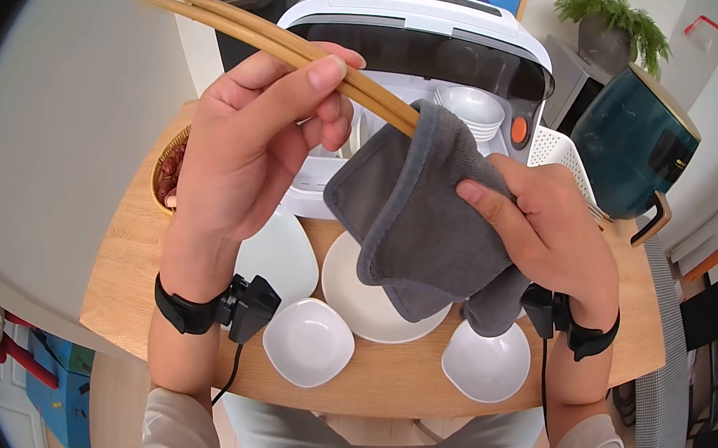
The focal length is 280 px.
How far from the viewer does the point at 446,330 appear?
0.332m

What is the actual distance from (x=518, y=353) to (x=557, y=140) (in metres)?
0.412

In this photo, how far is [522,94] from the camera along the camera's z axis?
1.374 ft

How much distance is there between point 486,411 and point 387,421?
2.505 ft

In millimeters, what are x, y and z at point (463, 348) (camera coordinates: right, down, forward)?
(118, 143, 284)

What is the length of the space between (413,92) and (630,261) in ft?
1.880

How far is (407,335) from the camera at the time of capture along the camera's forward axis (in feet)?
1.065

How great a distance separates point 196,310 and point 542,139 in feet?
1.940

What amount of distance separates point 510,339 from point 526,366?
42 mm

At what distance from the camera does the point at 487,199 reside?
15.2cm

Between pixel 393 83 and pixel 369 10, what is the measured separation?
0.245 meters

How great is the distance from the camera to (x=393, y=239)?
6.84 inches

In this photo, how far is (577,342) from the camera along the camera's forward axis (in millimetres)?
166

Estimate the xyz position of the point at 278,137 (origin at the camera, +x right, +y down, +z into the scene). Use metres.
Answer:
(-0.048, -0.051, 0.156)

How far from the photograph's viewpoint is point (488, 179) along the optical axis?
0.466 ft

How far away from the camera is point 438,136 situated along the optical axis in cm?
12.8

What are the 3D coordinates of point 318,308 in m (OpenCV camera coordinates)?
(-0.048, 0.097, 0.313)

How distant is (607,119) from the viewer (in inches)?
13.23
